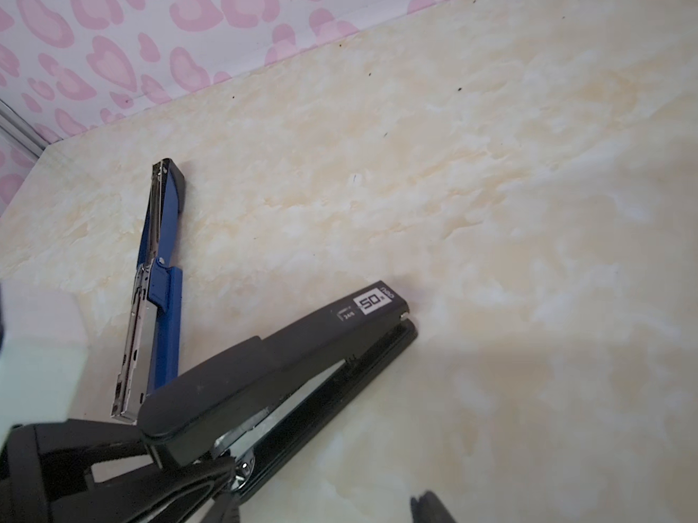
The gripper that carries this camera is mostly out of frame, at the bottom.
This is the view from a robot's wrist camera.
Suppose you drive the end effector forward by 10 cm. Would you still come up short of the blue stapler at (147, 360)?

Yep.

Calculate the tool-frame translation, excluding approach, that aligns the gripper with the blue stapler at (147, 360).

13.4 cm to the left, 7.1 cm down.

